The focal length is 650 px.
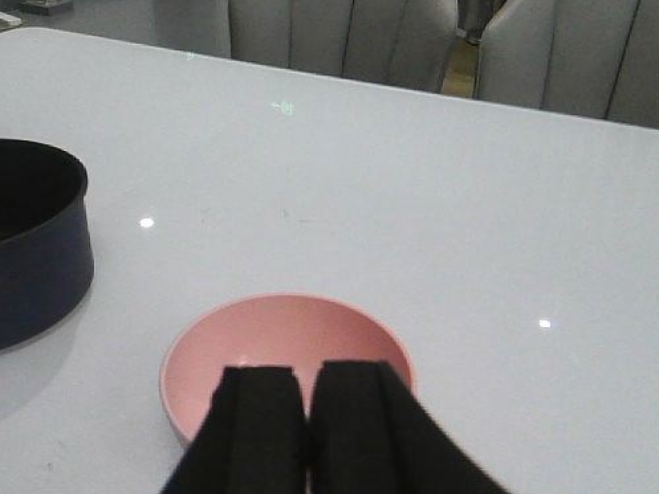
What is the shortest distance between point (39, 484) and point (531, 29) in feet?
3.61

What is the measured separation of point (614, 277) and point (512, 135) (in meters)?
0.29

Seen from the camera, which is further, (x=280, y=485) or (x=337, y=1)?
(x=337, y=1)

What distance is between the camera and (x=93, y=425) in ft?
1.24

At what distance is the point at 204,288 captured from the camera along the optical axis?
49.5 cm

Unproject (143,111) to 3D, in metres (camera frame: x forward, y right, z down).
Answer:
(0.794, -0.229, -0.167)

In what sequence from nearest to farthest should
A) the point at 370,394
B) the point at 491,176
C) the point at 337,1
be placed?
1. the point at 370,394
2. the point at 491,176
3. the point at 337,1

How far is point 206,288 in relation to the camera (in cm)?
49.6

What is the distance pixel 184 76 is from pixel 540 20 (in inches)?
25.73

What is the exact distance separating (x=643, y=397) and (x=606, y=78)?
0.93 meters

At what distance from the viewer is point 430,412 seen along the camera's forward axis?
1.327ft

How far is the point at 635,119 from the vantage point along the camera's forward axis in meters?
1.20

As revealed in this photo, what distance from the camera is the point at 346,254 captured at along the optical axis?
1.797 ft

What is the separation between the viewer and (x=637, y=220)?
0.63 metres

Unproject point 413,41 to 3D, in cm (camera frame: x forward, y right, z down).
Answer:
(127.6, 16.1, -39.9)

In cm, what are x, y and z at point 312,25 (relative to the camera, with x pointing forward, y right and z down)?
(138.6, -3.7, -47.2)

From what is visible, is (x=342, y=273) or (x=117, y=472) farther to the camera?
(x=342, y=273)

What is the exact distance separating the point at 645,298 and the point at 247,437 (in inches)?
19.72

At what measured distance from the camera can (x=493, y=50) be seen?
3.815 ft

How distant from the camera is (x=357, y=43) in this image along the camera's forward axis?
1382 millimetres

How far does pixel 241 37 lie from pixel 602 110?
720 millimetres

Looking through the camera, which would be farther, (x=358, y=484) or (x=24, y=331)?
(x=24, y=331)

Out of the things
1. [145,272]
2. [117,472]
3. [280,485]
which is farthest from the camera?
[145,272]
